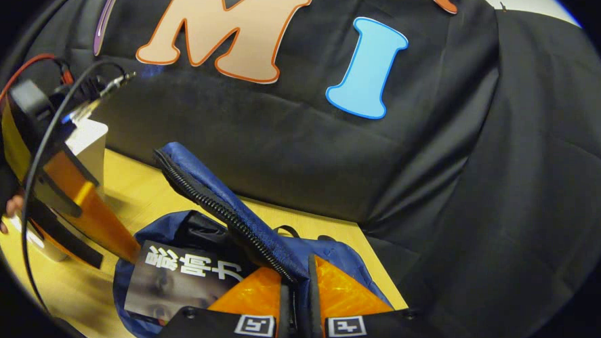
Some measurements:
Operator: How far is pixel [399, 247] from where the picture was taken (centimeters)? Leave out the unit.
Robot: 71.8
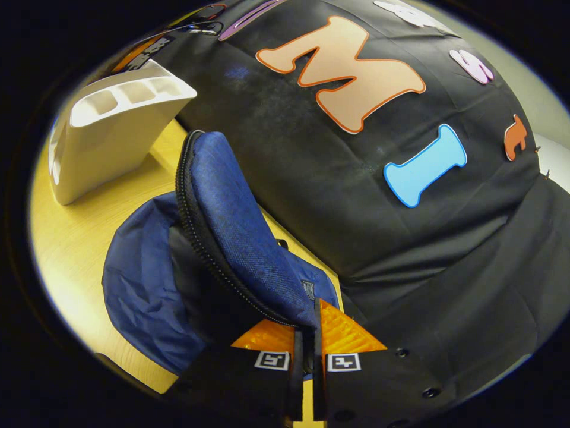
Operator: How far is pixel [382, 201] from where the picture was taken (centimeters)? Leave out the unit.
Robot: 49.9
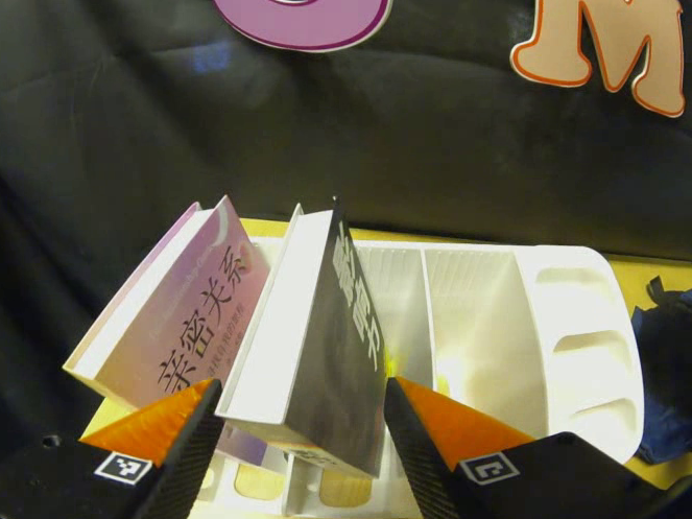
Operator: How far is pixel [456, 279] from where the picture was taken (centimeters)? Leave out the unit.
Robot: 29.6
